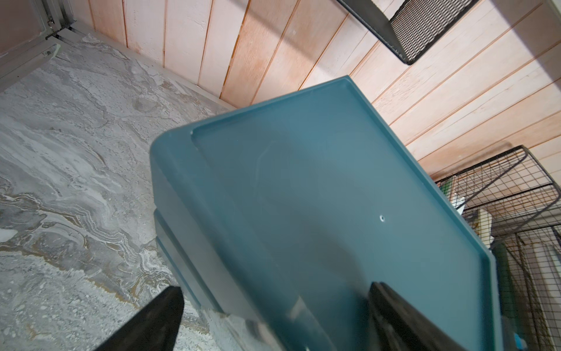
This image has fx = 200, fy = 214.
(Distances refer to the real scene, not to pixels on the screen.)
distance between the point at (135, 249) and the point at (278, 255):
23.9cm
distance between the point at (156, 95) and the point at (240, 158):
33.8cm
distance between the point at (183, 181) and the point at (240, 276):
4.0cm
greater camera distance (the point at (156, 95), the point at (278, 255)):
The point at (156, 95)
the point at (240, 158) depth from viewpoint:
9.2cm
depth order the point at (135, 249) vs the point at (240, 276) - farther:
The point at (135, 249)
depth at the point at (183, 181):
7.7cm
